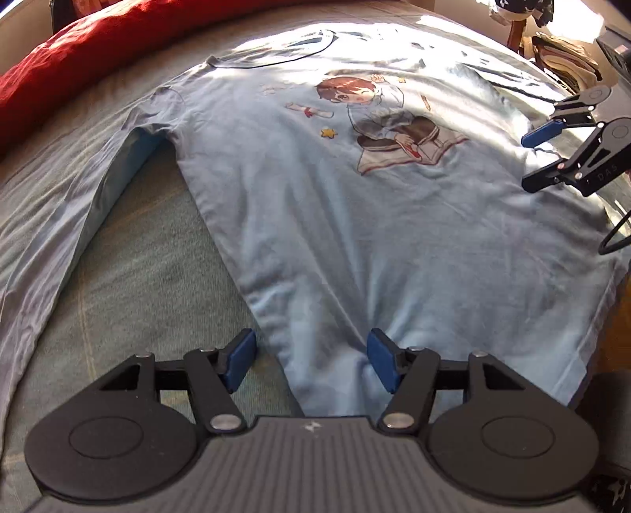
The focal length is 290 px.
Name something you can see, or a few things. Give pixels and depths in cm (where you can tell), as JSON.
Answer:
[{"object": "bed", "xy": [150, 284], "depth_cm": 17.4}, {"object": "shirt", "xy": [355, 237], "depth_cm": 18.3}, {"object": "red bedding", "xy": [79, 59]}]

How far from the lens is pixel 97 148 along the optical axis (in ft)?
0.866

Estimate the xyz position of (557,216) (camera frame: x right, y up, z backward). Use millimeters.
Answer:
(219, 45, -191)

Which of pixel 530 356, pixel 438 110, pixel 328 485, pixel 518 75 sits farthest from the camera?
pixel 518 75

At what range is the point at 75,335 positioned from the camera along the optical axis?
0.511ft

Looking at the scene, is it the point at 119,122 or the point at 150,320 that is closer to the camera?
the point at 150,320

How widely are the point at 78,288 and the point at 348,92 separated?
305mm

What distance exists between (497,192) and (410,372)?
0.192 m

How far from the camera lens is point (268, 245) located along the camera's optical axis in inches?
7.05

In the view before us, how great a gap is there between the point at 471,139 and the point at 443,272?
15.4 centimetres

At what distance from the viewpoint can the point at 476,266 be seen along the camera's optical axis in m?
0.172

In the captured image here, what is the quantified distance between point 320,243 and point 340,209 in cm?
3.0

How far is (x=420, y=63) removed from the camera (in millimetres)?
294

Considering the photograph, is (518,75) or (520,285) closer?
(520,285)

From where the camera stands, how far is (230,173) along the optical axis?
20.9 centimetres

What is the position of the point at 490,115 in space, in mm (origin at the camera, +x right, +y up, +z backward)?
(201, 170, -252)

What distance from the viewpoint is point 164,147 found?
238mm

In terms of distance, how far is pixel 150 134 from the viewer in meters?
0.216
